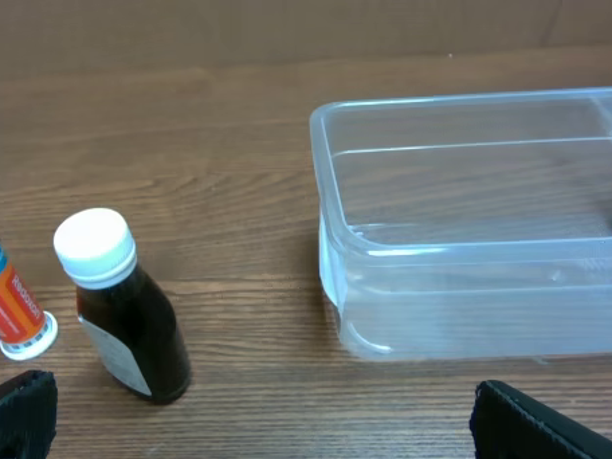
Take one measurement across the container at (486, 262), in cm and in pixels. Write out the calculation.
Actual size: about 15.4 cm
Opposite edges: (500, 93), (511, 355)
Apparent size = sqrt((511 - 500)^2 + (355 - 93)^2) = 262 px
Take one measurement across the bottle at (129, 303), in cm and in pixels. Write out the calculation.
Actual size: about 3.8 cm
Opposite edges: (85, 328), (159, 288)
Apparent size = sqrt((159 - 85)^2 + (328 - 288)^2) = 84 px
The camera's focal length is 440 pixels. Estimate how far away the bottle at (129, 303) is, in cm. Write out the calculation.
Distance from the camera = focal length * actual size / apparent size = 440 * 3.8 / 84 = 19.9 cm
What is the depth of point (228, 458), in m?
0.216
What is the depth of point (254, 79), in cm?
53.1
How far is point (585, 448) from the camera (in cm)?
6.4
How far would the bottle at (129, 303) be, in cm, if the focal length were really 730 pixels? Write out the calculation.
Distance from the camera = focal length * actual size / apparent size = 730 * 3.8 / 84 = 33.0 cm
